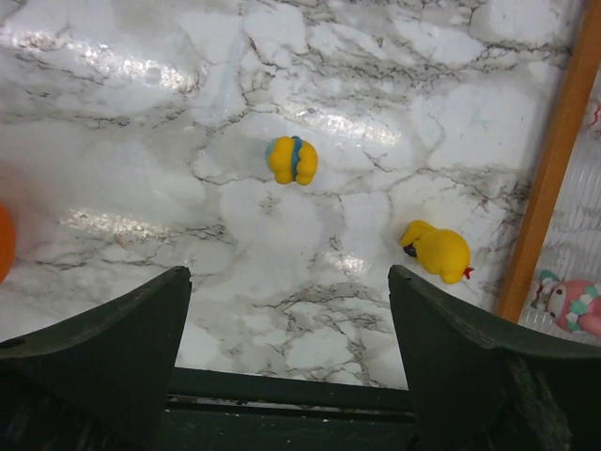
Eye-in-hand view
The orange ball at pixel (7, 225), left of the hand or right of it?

Left.

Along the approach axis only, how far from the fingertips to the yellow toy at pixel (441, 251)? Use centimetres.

7.4 centimeters.

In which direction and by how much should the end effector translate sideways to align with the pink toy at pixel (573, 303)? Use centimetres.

21.4 centimeters right.

